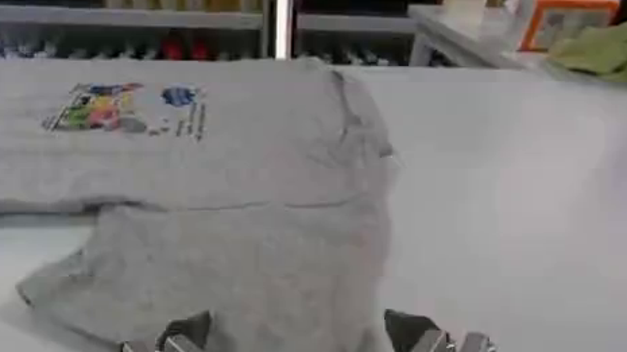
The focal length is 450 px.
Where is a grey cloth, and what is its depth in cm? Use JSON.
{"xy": [274, 266], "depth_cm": 26.8}
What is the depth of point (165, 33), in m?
1.44
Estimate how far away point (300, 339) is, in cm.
22.4
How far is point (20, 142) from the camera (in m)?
0.38
